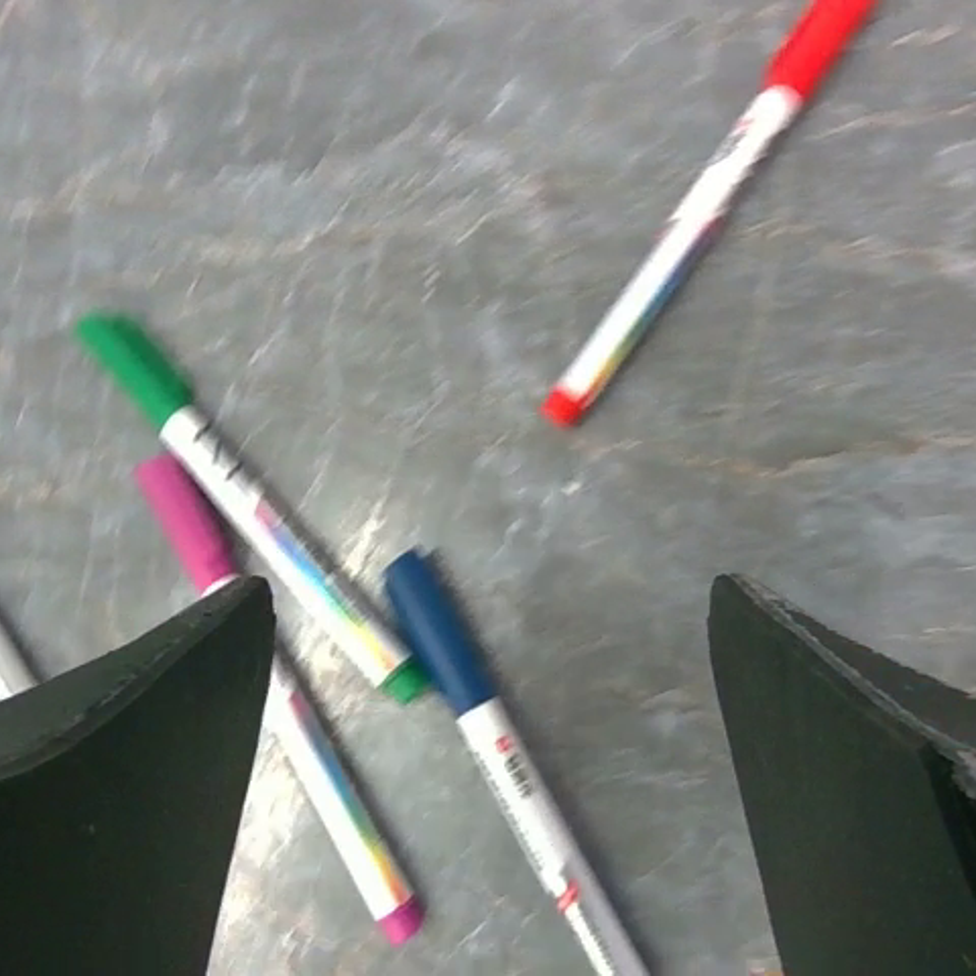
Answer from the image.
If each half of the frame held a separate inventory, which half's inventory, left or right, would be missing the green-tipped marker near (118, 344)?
right
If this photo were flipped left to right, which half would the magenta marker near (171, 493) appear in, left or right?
right
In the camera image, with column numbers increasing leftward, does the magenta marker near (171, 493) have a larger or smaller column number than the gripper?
larger
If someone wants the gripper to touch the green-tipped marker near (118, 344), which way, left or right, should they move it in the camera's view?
left
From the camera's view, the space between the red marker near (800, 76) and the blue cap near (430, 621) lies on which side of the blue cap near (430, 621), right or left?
right
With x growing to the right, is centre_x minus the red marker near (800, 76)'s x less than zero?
yes
